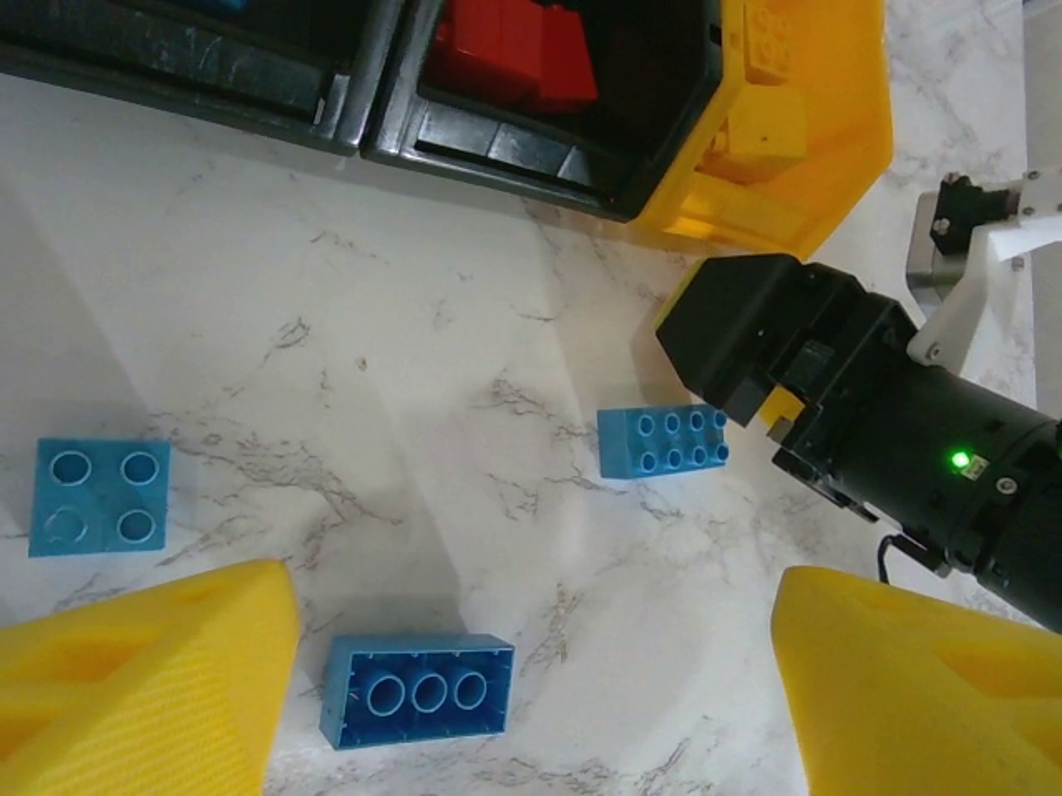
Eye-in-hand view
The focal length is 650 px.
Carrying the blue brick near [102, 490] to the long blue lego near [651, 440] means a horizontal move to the right in the frame.
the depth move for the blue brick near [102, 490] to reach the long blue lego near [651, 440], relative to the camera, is farther
